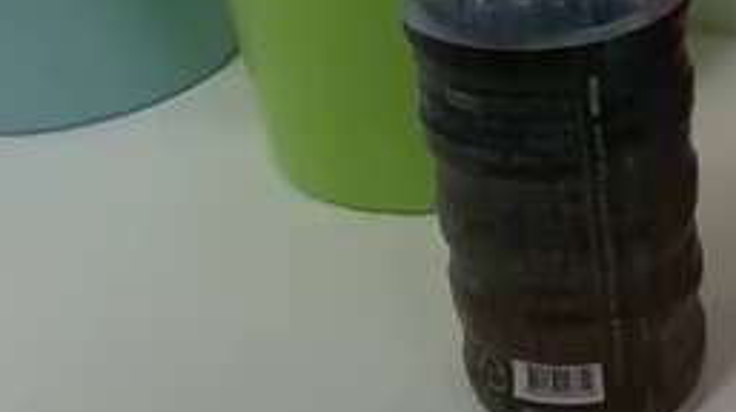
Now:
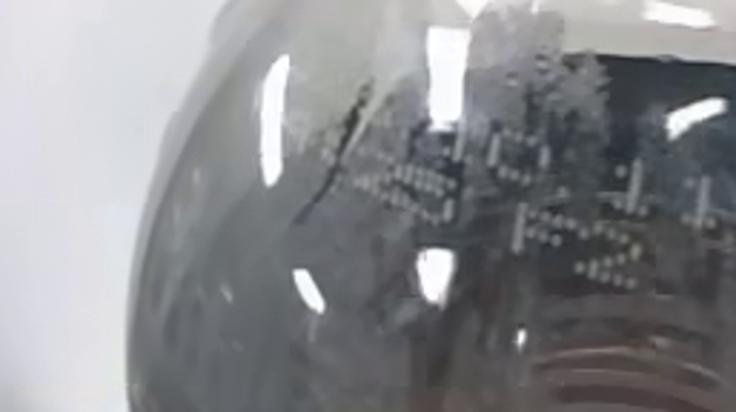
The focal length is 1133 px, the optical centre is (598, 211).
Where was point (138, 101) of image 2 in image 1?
out of view
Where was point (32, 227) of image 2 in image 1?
out of view
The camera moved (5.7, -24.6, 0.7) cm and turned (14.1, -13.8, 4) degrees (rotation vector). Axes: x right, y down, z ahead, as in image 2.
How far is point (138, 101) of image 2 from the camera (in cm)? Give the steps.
Match in image 1: out of view, so can't triangulate
Estimated depth ≈ 60.7 cm
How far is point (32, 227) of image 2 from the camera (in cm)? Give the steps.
Match in image 1: out of view, so can't triangulate
Estimated depth ≈ 72.4 cm
